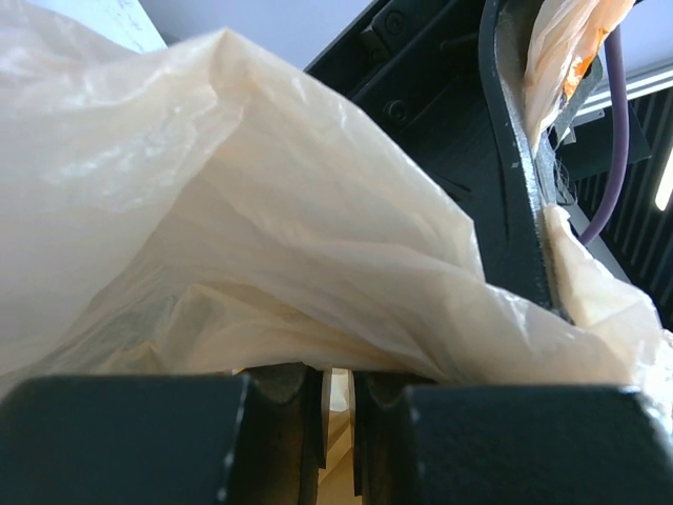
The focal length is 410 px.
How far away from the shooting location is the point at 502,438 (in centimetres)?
3.2

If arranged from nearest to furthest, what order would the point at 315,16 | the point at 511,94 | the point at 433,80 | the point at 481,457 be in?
the point at 481,457
the point at 511,94
the point at 433,80
the point at 315,16

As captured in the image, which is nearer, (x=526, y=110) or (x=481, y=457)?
(x=481, y=457)

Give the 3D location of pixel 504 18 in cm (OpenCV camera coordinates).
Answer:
(3.7, -5.4, 9.4)

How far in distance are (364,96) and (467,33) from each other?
3.3cm

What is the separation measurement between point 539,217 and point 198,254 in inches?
2.17

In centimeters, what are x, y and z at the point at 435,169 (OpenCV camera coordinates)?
(2.0, -1.8, 8.9)

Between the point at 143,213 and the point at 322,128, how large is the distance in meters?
0.034

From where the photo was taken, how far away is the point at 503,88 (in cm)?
8.0

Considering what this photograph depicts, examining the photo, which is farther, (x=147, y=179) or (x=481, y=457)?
(x=147, y=179)

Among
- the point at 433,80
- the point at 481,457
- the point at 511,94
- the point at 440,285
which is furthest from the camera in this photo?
the point at 433,80

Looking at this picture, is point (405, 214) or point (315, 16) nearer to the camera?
point (405, 214)

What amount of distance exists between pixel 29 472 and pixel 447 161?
0.081 metres

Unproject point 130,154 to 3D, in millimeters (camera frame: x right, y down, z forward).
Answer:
(-35, -16, 67)

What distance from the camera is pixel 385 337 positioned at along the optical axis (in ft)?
0.209

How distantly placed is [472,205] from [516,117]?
0.022 metres

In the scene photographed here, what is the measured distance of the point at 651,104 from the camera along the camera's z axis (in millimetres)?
2675

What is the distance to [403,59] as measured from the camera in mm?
109

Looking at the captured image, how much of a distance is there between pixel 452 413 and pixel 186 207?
5.3 cm

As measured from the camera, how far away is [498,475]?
0.100 feet

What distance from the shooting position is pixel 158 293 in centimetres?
7.4

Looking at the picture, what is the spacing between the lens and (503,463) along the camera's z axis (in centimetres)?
3.1

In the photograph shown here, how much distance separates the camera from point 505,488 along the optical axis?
3.0cm
